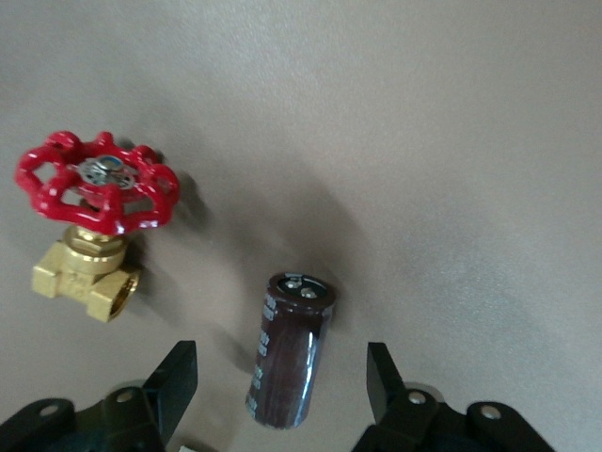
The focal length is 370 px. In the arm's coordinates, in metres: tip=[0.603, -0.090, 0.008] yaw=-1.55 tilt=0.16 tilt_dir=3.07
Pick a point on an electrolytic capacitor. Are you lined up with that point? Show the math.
Electrolytic capacitor: pixel (292, 353)
Spot straight below the gripper: (281, 368)
Error right in the image: about 0.005 m
Error up in the image: about 0.015 m
Image right, in the arm's axes = (cos(yaw), sin(yaw)) = (cos(-1.55), sin(-1.55)) = (0.021, -1.000)
Image up, in the arm's axes = (-sin(yaw), cos(yaw)) = (1.000, 0.021)
Move = error right * image right + error up * image up = 0.005 * (0.021, -1.000) + 0.015 * (1.000, 0.021) = (0.015, -0.005) m
Goal = tip + move = (0.603, -0.090) + (0.015, -0.005) = (0.618, -0.095) m
Distance to move = sqrt(0.015^2 + (-0.005)^2) = 0.016 m
Lined up (within 0.02 m)? 0.016 < 0.02, so yes
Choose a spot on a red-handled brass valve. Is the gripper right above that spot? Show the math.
Red-handled brass valve: pixel (95, 217)
Spot straight below the gripper: (281, 368)
Error right in the image: about -0.054 m
Error up in the image: about 0.077 m
Image right, in the arm's axes = (cos(yaw), sin(yaw)) = (cos(-1.55), sin(-1.55)) = (0.021, -1.000)
Image up, in the arm's axes = (-sin(yaw), cos(yaw)) = (1.000, 0.021)
Move = error right * image right + error up * image up = -0.054 * (0.021, -1.000) + 0.077 * (1.000, 0.021) = (0.076, 0.056) m
Goal = tip + move = (0.603, -0.090) + (0.076, 0.056) = (0.679, -0.034) m
Distance to move = sqrt(0.076^2 + 0.056^2) = 0.094 m
Lined up (within 0.02 m)? 0.094 >= 0.02, so no
